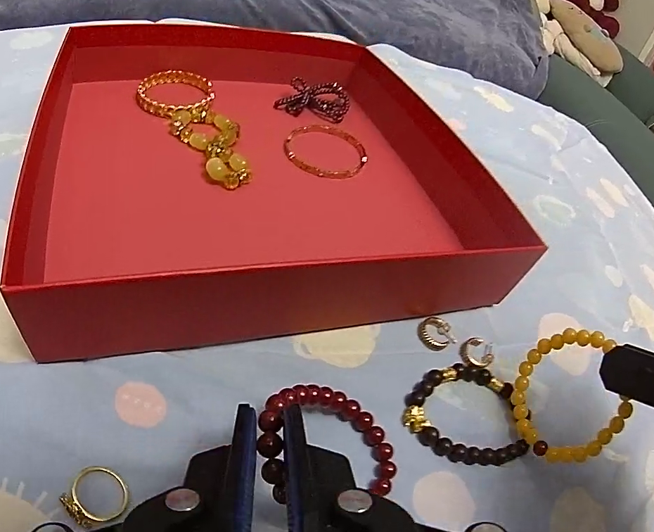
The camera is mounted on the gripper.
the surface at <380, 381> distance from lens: 7.3 inches.
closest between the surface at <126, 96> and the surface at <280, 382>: The surface at <280, 382>.
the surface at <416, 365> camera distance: 7.7 inches.
